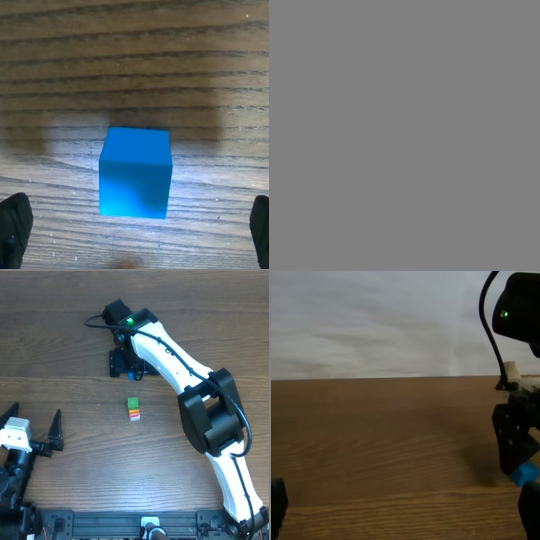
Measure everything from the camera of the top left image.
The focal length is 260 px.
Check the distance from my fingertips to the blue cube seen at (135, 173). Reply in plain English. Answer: The separation between the fingertips and the blue cube seen at (135, 173) measures 0.6 inches.
